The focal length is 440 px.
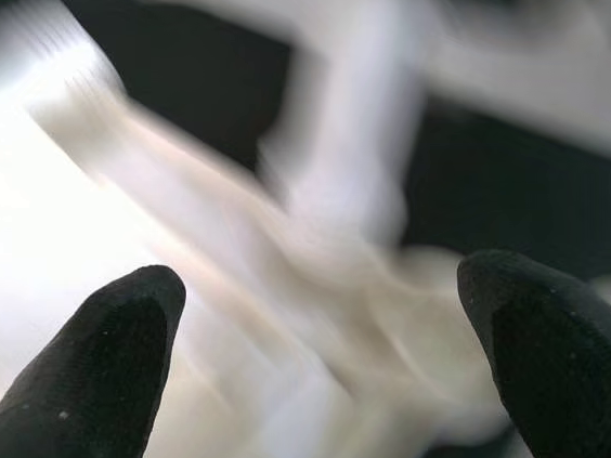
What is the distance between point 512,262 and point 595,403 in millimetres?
29

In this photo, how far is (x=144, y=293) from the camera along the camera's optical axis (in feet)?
0.270

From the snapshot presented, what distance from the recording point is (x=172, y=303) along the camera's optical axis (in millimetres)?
93

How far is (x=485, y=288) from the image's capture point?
0.291 feet

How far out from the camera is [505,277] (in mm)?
84

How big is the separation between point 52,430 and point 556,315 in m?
0.074

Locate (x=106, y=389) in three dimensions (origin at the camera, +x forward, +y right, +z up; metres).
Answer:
(0.065, -0.029, -0.024)

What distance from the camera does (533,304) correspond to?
7.6 cm

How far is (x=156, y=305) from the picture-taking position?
85 millimetres

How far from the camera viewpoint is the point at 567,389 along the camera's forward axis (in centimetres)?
6.8

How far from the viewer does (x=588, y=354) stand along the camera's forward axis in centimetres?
6.4

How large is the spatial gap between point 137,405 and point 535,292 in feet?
0.228

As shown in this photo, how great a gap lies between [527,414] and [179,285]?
2.82 inches

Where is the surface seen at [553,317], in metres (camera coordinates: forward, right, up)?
(0.071, 0.039, -0.014)

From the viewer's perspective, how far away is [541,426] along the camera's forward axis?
73 mm

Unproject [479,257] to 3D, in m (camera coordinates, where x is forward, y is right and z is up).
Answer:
(0.093, 0.036, -0.006)
